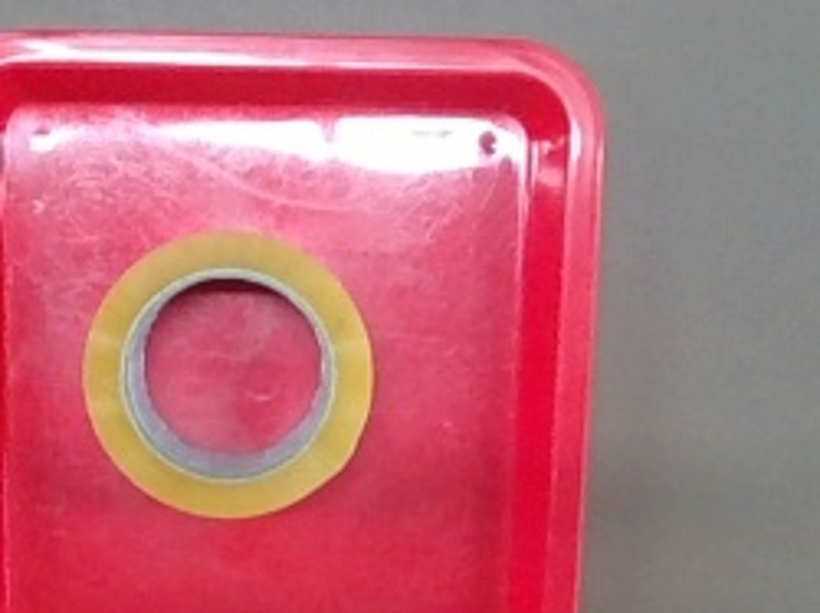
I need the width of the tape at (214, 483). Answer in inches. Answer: I'd say 4.4 in.
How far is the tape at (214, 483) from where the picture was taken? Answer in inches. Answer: That's 19.4 in.
